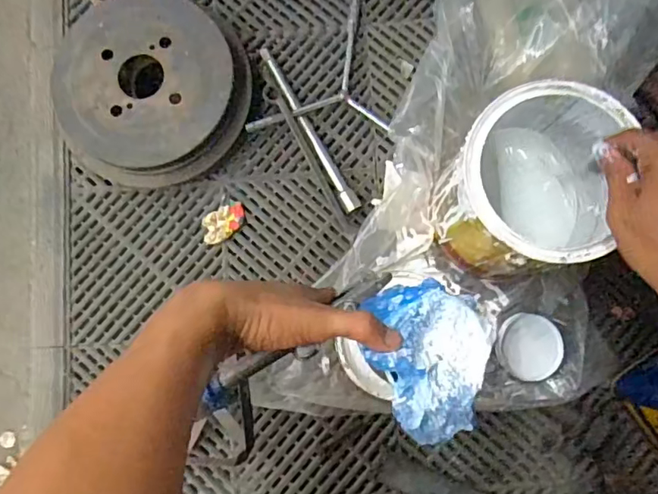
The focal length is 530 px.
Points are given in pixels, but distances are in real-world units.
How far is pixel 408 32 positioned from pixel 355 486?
1.881 feet

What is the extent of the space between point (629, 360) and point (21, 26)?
2.923ft

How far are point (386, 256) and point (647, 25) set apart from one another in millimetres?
366

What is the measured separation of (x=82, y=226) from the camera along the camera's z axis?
0.679 m

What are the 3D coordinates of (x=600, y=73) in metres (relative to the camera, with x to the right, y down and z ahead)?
(0.288, -0.183, 0.564)

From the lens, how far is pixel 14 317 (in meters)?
0.684

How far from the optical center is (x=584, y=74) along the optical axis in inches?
22.46

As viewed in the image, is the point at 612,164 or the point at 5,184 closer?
the point at 612,164

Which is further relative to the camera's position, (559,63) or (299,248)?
(299,248)

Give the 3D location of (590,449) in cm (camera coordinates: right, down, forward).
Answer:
(30.7, 23.9, 62.7)

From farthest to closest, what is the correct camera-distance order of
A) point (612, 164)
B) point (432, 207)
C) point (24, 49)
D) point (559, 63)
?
1. point (24, 49)
2. point (432, 207)
3. point (559, 63)
4. point (612, 164)

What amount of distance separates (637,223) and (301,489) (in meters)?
0.477

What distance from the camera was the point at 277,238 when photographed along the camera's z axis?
67.3 cm

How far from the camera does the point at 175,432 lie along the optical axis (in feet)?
0.928

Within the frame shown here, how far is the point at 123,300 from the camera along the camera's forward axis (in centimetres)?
66.7

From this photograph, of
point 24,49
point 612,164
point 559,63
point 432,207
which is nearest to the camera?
point 612,164

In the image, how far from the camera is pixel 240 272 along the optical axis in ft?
2.202

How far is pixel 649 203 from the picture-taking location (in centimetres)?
36.0

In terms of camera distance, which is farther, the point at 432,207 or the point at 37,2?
the point at 37,2

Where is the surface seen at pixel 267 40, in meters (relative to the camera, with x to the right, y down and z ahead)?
(-0.081, -0.274, 0.706)

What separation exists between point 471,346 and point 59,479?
279 millimetres

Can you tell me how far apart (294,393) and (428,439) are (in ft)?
0.853

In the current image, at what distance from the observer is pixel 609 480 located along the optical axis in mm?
620
